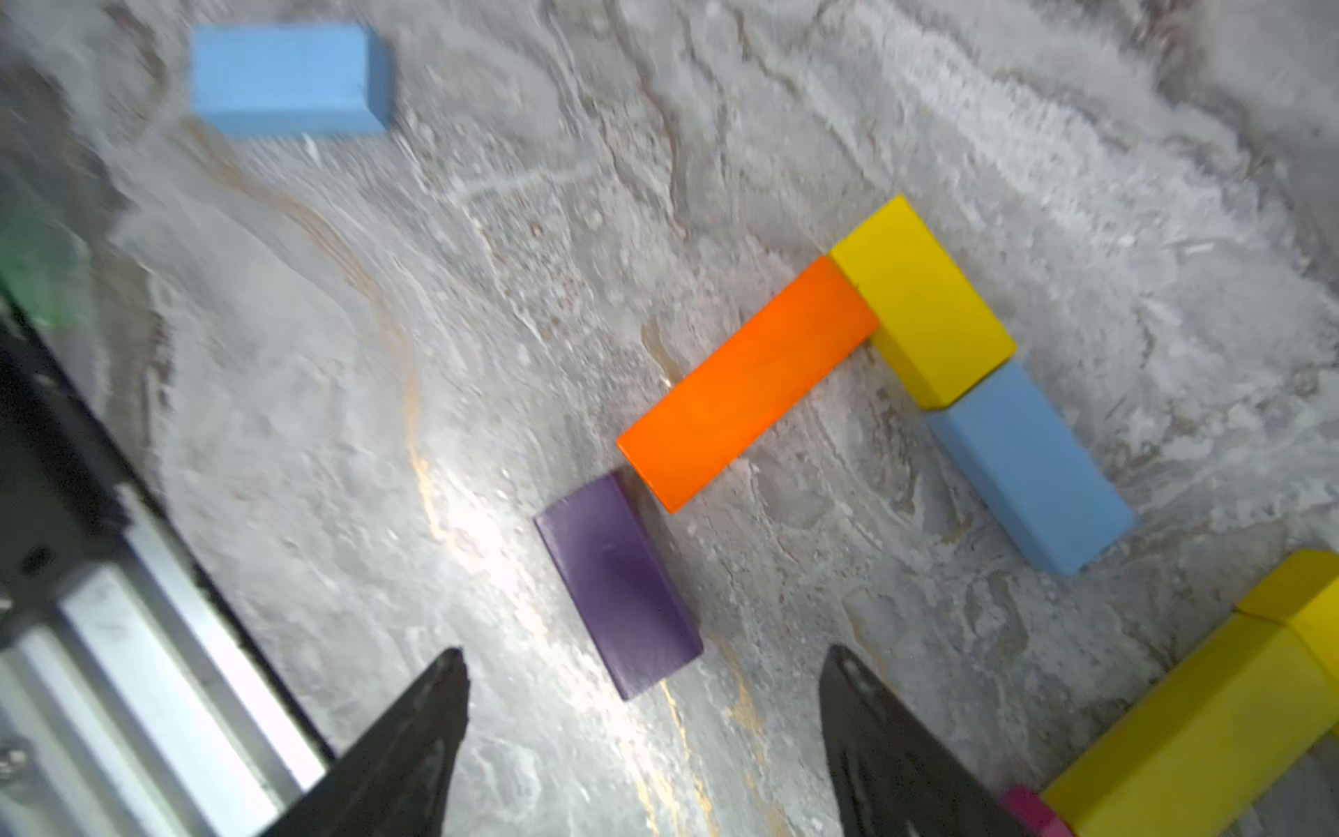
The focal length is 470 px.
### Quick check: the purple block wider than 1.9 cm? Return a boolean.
true

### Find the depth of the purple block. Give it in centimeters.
15 cm

